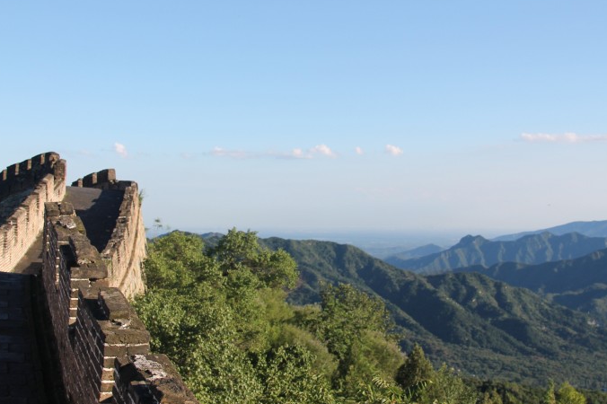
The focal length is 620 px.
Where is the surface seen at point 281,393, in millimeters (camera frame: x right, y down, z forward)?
(-631, 5502, 17770)

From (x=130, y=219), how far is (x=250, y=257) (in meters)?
15.1

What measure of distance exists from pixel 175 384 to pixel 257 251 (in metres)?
32.5

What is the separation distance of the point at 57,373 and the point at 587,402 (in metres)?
81.3

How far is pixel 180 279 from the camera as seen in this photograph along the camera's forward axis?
84.7 ft

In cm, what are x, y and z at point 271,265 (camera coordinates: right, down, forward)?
(-186, 369, 3626)

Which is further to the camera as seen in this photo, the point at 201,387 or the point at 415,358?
the point at 415,358

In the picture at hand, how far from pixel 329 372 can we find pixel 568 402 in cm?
2960

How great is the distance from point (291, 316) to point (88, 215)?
1446cm

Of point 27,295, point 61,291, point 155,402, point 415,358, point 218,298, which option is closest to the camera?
point 155,402

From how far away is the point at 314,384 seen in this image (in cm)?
1851

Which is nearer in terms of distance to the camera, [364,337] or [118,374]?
[118,374]

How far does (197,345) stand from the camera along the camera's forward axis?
53.9 ft

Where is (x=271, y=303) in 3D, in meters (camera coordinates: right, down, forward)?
(-1.69, 5.37, 33.00)

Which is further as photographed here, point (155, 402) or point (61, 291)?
point (61, 291)

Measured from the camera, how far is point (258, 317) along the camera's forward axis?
89.8 ft

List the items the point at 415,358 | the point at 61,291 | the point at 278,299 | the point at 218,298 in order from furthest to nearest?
1. the point at 415,358
2. the point at 278,299
3. the point at 218,298
4. the point at 61,291

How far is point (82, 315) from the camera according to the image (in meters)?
6.68

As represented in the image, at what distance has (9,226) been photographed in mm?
15578

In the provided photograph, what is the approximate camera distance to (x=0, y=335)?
8614 millimetres

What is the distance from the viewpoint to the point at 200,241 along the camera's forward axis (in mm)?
33500

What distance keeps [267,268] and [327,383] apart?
51.0 ft

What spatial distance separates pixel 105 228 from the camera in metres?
21.8
